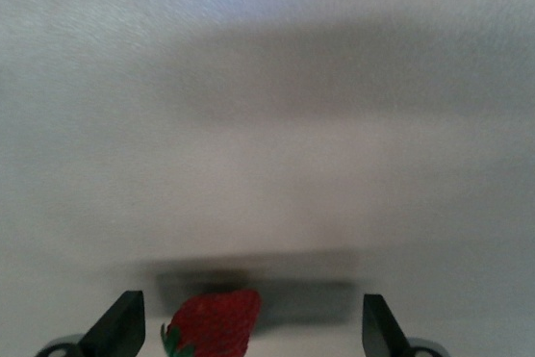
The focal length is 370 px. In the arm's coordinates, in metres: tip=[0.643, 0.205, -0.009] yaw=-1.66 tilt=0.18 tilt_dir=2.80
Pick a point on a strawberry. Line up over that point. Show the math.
Strawberry: at (205, 339)
Where the gripper would land: (256, 300)
Gap right in the picture ≈ -0.015 m
Gap up in the picture ≈ 0.008 m (as if seen from straight overhead; perspective puts the point's pixel below the landing spot)
Picture right, in the arm's axes = (cos(yaw), sin(yaw)) = (cos(-1.66), sin(-1.66)) = (-0.089, -0.996)
Picture up, in the arm's axes = (-sin(yaw), cos(yaw)) = (0.996, -0.089)
Move = gap right · picture right + gap up · picture up = -0.015 · (-0.089, -0.996) + 0.008 · (0.996, -0.089) = (0.009, 0.014) m
Target = tip + move = (0.643, 0.205) + (0.009, 0.014) = (0.652, 0.219) m
Distance to move = √(0.009² + 0.014²) = 0.017 m
Lined up to begin with (within 0.02 m)? 0.017 < 0.02, so yes
